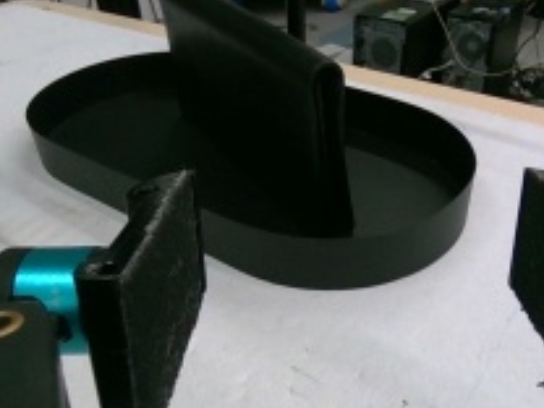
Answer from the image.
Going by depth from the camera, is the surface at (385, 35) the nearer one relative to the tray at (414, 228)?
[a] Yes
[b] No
b
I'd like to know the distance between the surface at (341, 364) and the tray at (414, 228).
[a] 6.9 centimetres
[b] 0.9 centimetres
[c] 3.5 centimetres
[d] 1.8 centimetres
a
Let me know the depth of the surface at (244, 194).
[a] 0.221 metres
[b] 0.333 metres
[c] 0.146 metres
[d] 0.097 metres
b
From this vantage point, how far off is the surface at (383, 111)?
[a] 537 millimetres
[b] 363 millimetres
b
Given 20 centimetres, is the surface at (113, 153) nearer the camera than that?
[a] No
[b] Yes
a
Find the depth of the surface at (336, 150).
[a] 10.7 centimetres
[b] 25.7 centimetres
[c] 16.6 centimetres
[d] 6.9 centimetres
b
